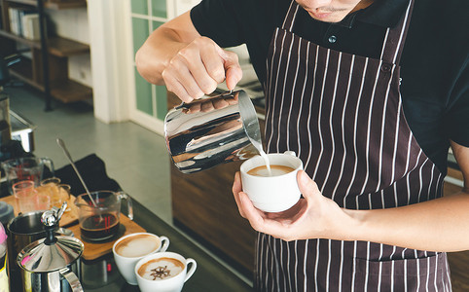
### Looking at this photo, what's the depth of the white ceramic cup at x=272, y=185?
Options: 50.7 cm | 26.5 cm | 185.0 cm | 96.8 cm
96.8 cm

### Which of these is closer to the viewer: the spot at pixel x=114, y=232 or the spot at pixel x=203, y=141?
Options: the spot at pixel x=114, y=232 | the spot at pixel x=203, y=141
the spot at pixel x=203, y=141

### What's the z-distance of the stainless steel milk pitcher from the camera?
Options: 104.4 cm | 17.4 cm | 31.7 cm | 57.5 cm
104.4 cm

### Estimate how far from the lens the second white cup at x=136, y=252 is.
Options: 116.5 cm | 78.4 cm | 52.7 cm
116.5 cm

### How far away does the spot at pixel x=367, y=135 sit from the point where this was shot?
Options: 215.6 cm | 420.7 cm | 110.5 cm
110.5 cm

### Please tell me the depth of the spot at pixel x=315, y=151 as seen from the camera.
Options: 63.2 cm | 117.2 cm
117.2 cm

